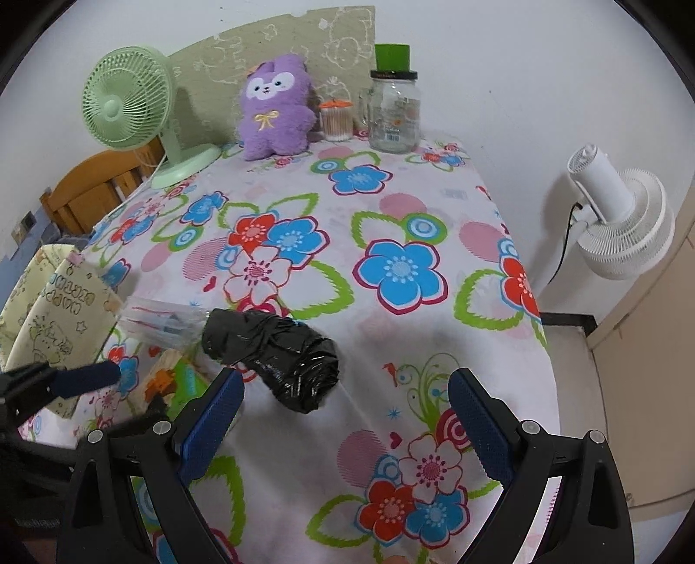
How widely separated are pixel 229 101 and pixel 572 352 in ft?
4.97

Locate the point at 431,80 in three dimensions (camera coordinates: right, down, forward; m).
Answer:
(0.166, -0.419, 0.370)

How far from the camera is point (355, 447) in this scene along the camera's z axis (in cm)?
14.3

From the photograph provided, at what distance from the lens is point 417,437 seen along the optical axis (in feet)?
0.47

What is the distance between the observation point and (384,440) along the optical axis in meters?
0.14

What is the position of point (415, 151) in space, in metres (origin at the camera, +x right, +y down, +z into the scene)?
(0.117, -0.246, 0.391)

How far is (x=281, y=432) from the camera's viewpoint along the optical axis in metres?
0.15

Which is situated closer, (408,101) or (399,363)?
(399,363)

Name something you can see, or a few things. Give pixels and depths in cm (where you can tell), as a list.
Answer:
- cotton swab jar (337,122): 40.5 cm
- purple plush toy (276,109): 35.4 cm
- green desk fan (130,109)
- glass mug jar (393,113)
- white fan (617,217)

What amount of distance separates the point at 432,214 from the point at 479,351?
165 mm

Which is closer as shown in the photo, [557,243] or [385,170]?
[385,170]

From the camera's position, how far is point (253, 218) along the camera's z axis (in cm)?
29.5

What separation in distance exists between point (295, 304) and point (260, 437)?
0.349 ft

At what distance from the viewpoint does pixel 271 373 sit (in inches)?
5.72

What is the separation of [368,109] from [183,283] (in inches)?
14.44

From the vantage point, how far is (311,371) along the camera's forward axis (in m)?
0.15

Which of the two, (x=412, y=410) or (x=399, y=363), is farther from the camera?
(x=399, y=363)

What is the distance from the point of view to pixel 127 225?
1.139 ft
